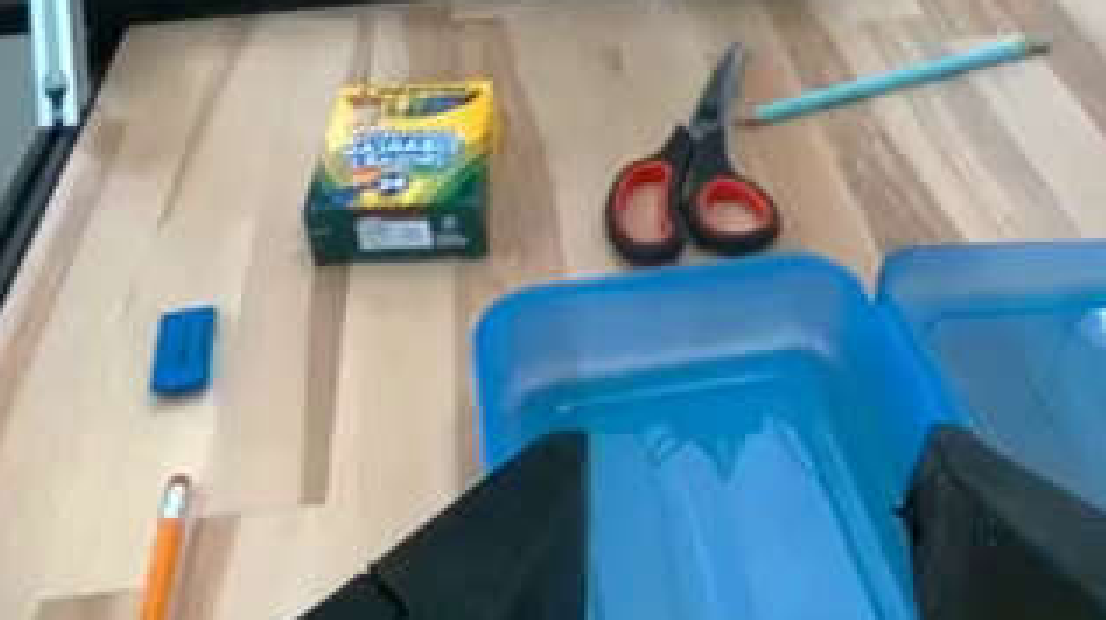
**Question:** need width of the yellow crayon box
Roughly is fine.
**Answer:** Approximately 3 inches.

